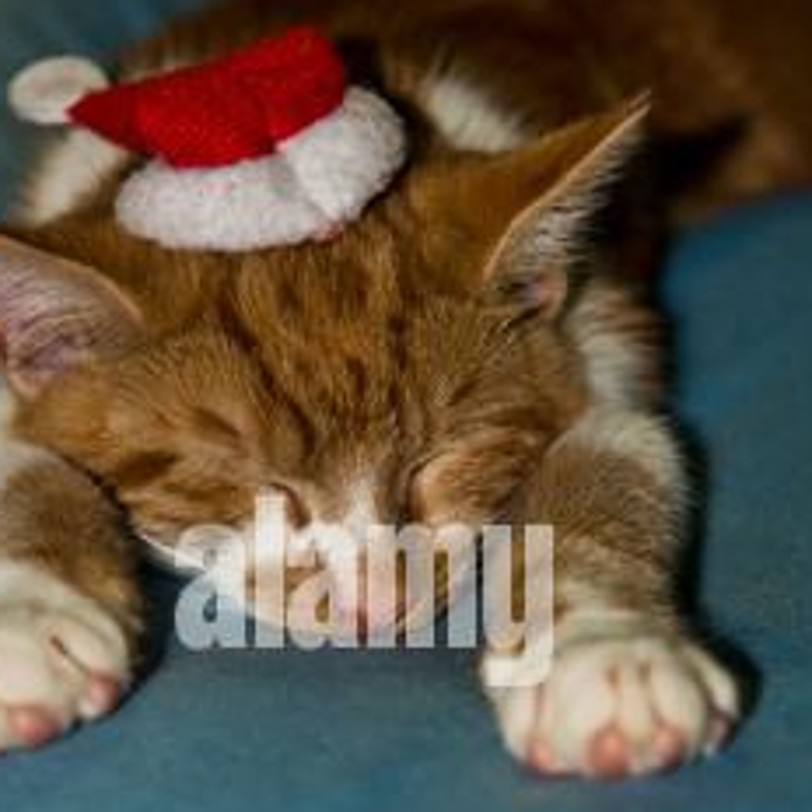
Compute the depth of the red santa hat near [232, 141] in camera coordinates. 41.5 cm
